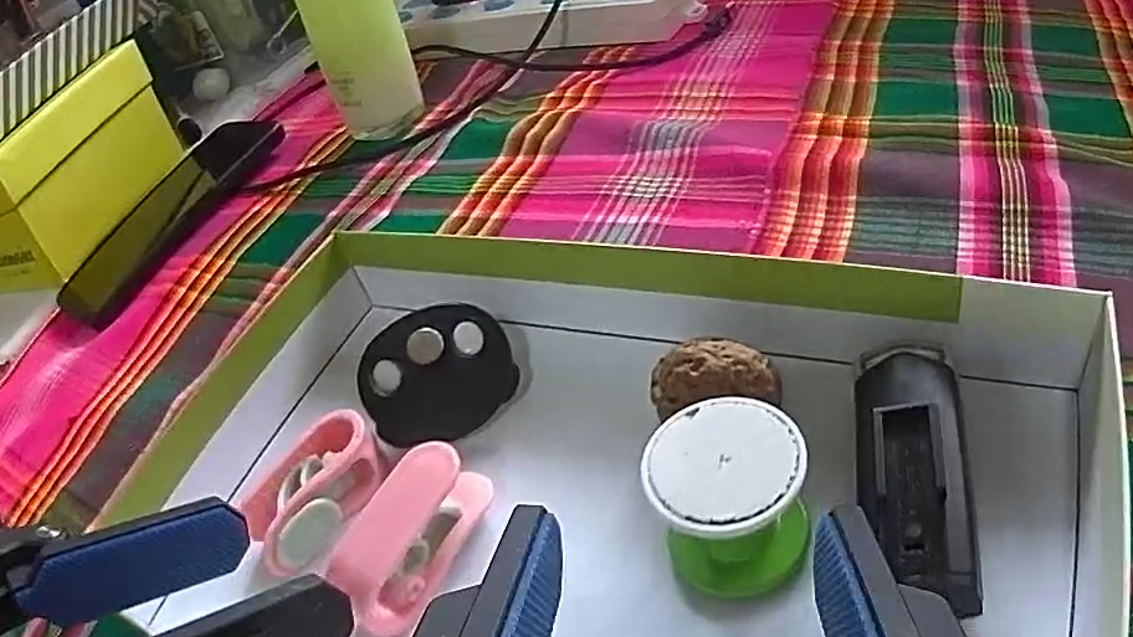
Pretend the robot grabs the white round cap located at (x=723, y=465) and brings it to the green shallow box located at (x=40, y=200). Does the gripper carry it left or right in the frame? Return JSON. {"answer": "left"}
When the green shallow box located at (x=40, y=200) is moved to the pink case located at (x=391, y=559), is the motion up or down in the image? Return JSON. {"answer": "down"}
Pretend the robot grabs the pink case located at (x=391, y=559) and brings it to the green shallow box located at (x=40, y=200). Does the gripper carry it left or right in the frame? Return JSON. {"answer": "left"}
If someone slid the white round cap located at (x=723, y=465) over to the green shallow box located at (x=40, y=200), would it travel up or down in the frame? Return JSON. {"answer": "up"}
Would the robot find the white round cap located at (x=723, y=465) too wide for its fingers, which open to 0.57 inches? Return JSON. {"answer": true}
